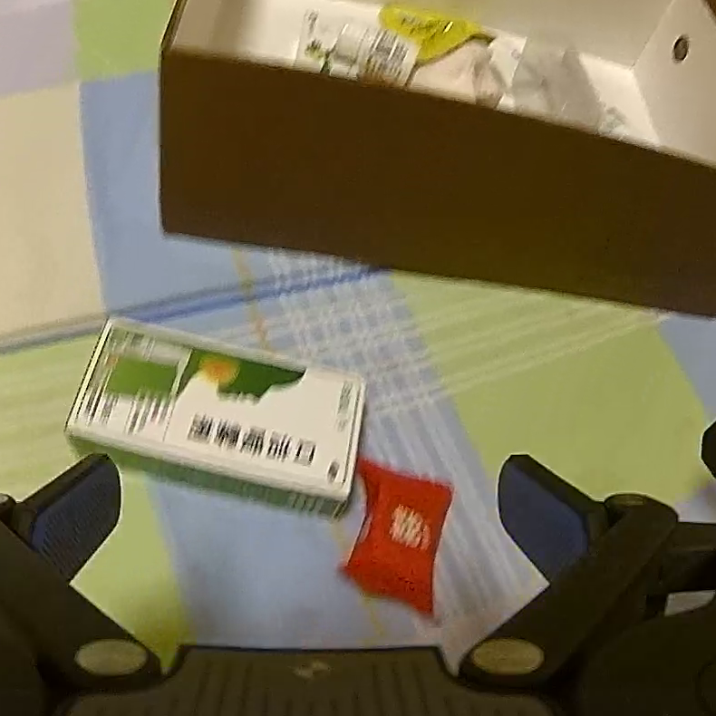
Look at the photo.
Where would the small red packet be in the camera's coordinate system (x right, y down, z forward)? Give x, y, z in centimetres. (3.5, 9.2, 25.1)
